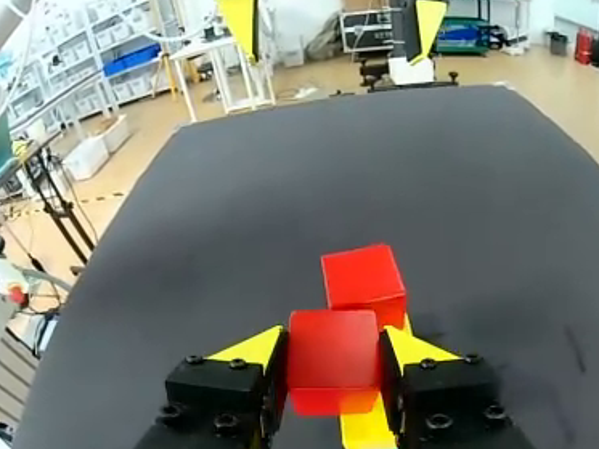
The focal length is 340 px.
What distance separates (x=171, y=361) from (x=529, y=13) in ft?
16.826

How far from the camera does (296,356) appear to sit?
0.105 m

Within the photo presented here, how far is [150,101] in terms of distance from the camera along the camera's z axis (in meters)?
4.008

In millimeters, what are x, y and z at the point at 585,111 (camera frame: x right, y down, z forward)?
(2231, -890, 1865)

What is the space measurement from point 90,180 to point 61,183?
0.304 meters

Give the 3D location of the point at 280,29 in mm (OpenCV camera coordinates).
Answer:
(-300, -2358, 3650)

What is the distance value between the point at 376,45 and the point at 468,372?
3789mm

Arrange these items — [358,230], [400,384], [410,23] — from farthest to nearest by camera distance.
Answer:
[358,230], [410,23], [400,384]

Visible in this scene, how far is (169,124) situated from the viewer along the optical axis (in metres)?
3.050

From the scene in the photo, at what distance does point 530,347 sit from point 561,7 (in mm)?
5172

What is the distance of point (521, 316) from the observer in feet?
0.695

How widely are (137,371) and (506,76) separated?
3.462m

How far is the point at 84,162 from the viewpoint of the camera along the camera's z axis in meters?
2.502

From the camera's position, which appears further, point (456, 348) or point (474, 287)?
point (474, 287)

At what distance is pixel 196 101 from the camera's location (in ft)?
11.284

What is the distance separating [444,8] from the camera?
150 millimetres

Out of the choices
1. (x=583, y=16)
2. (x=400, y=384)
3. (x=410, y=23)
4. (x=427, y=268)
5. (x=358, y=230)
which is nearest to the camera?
(x=400, y=384)

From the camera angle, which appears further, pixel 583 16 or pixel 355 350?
pixel 583 16

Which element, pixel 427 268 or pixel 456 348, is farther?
pixel 427 268

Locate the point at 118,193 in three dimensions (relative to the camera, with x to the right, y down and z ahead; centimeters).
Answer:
(-134.2, -21.1, 223.9)

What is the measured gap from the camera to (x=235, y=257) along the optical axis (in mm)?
333

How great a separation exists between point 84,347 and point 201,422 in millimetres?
297

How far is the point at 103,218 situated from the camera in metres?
2.026
